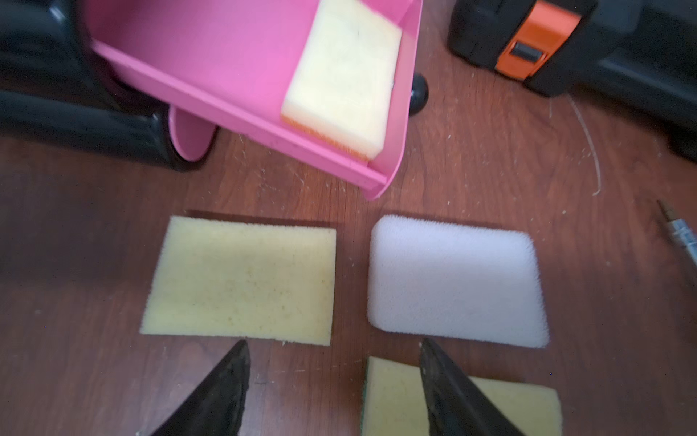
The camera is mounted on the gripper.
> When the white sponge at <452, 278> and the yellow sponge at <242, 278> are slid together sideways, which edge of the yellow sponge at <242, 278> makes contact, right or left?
Right
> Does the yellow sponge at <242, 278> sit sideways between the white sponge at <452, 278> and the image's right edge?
No
